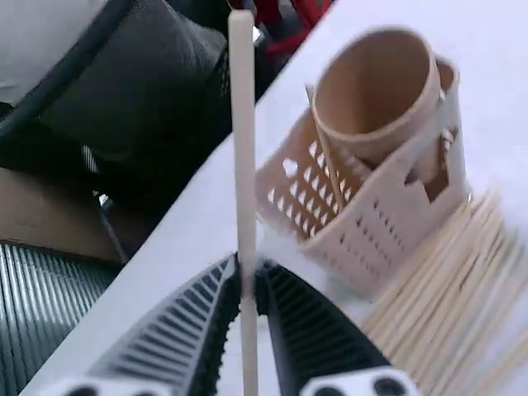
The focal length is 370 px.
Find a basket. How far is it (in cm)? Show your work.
Pixel: (358, 214)
Opposite edges: (305, 253), (451, 65)
Apparent size = √((451 - 305)² + (253 - 65)²) = 238 px
Actual size ≈ 14.0 cm
Distance = focal length × actual size / apparent size = 370 × 14.0 / 238 = 21.8 cm
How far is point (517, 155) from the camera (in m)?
0.324
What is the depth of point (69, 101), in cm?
57.0
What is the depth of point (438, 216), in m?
0.317
